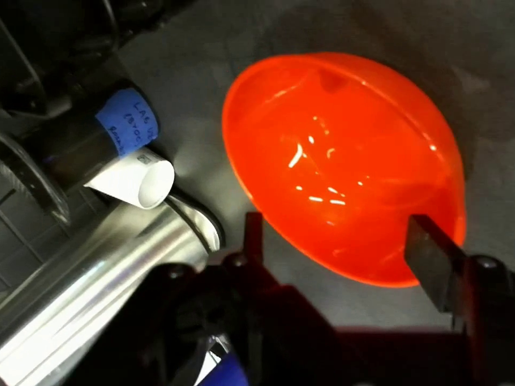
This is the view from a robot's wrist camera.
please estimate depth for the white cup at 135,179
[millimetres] Depth: 394 millimetres.
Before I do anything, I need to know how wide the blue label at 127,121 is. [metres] Probably around 0.05 metres.
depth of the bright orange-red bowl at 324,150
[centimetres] Close to 25 centimetres.
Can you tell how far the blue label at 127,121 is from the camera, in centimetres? Roughly 35 centimetres from the viewpoint.
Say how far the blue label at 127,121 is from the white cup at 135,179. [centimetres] It's about 7 centimetres.
